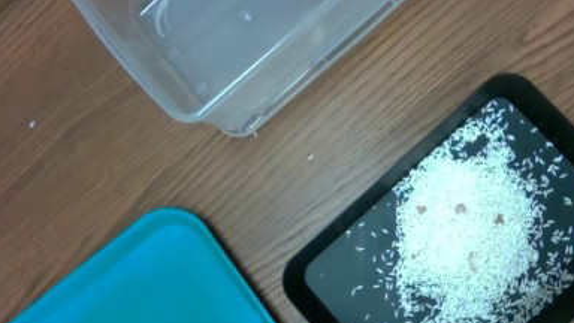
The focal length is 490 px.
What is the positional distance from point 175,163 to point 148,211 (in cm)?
5.4

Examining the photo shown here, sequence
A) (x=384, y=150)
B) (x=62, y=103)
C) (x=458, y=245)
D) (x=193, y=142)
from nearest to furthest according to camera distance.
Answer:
(x=458, y=245) < (x=384, y=150) < (x=193, y=142) < (x=62, y=103)

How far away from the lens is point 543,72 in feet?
1.373

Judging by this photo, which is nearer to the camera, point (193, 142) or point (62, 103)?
point (193, 142)

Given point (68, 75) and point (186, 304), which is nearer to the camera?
point (186, 304)

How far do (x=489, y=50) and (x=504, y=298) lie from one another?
226mm

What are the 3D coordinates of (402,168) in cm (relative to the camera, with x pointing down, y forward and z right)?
(0.6, 43.7, 10.7)

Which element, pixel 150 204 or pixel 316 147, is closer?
pixel 316 147

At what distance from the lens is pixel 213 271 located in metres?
0.468

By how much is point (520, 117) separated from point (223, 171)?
0.928 ft

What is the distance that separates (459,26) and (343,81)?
12.0 centimetres

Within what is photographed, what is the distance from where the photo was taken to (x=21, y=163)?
54.1 centimetres

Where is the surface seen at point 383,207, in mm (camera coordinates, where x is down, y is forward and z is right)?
(42, 435, 89)

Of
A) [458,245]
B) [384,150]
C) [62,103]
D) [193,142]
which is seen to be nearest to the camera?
[458,245]

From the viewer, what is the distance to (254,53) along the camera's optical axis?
0.488 meters

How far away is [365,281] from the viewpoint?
42.9cm

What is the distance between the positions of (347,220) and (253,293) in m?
0.109

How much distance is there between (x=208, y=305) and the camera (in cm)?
46.5

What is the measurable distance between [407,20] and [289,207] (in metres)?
0.209

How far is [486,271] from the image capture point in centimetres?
40.3

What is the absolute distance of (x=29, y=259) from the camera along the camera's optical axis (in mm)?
524

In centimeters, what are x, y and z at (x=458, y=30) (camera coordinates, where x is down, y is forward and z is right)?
(-12.2, 44.4, 16.0)

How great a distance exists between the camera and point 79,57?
541 millimetres
